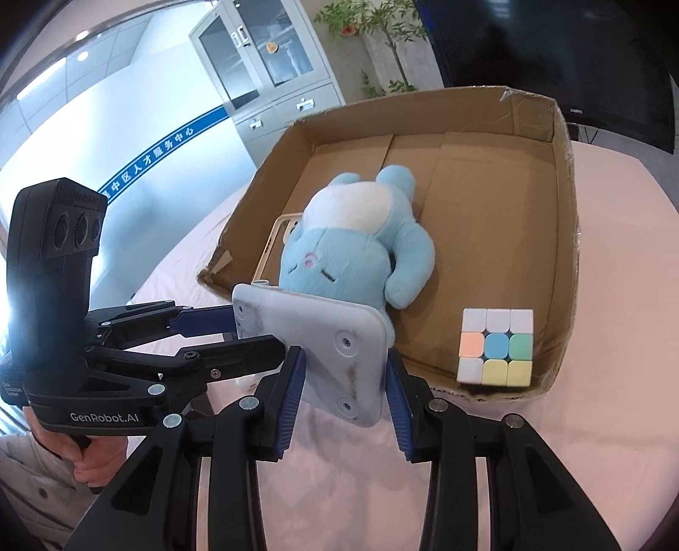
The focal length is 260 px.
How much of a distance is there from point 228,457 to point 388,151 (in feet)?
1.359

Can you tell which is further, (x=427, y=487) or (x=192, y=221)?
(x=192, y=221)

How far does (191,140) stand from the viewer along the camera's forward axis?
1.184 m

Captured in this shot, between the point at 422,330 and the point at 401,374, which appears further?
the point at 422,330

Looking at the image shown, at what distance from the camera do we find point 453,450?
55mm

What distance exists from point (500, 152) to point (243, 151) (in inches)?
64.36

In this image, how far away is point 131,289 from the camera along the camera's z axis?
1.237 metres

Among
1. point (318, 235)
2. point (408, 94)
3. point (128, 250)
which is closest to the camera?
point (318, 235)

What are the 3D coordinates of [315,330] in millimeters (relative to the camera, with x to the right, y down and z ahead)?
(-11, 20, 114)

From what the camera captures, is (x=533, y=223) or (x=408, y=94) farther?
(x=408, y=94)

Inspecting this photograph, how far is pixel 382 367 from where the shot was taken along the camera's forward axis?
10.4cm

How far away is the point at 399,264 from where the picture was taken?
0.236 meters

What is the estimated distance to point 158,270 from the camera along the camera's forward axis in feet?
2.226

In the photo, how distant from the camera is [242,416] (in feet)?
0.225

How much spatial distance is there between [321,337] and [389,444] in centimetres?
14.7

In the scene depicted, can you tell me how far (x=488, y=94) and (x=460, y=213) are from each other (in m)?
0.180

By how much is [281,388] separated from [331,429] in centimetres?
16.5

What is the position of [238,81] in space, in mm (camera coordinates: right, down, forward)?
(-567, -1139, 1042)

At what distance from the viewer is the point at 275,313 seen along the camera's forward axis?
12.8 cm

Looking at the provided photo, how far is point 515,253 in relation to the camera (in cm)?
22.5

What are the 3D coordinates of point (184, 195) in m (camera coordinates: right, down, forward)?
(-0.954, -0.560, 1.334)

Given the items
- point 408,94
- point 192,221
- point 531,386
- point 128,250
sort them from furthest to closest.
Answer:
point 192,221 → point 128,250 → point 408,94 → point 531,386

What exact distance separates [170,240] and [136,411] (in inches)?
66.35
